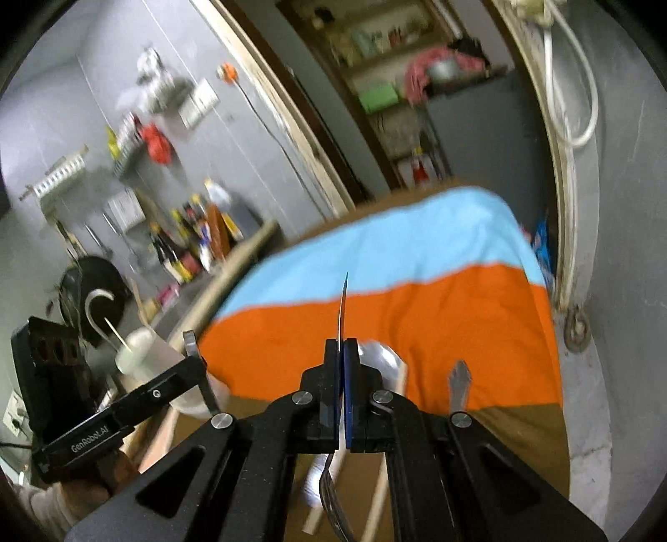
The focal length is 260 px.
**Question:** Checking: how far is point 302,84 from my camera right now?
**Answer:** ~1433 mm.

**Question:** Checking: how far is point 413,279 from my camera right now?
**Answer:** ~284 mm.

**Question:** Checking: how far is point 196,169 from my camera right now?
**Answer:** ~771 mm.

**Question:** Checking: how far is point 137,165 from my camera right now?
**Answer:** ~805 mm.

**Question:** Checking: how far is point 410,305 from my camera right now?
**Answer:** ~262 mm.

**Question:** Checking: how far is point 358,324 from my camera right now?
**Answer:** ~279 mm.

